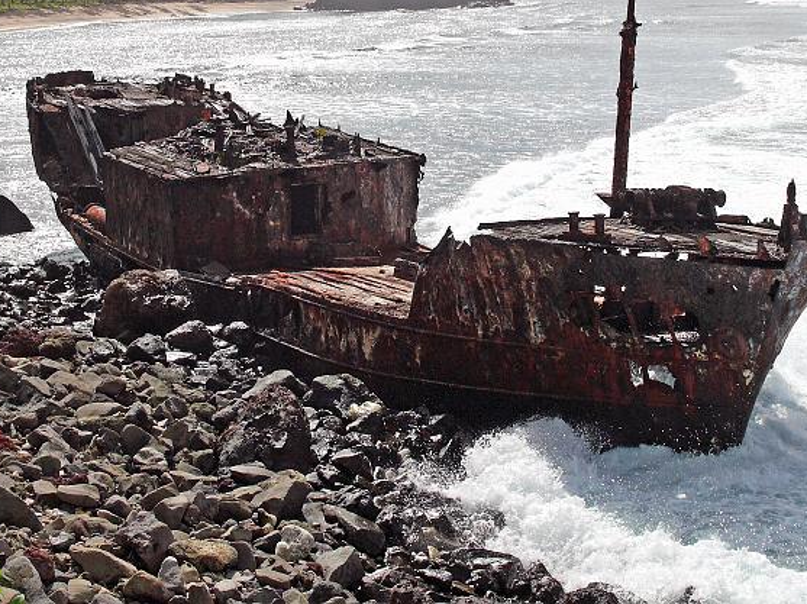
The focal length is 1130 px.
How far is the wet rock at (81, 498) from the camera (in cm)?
1009.4
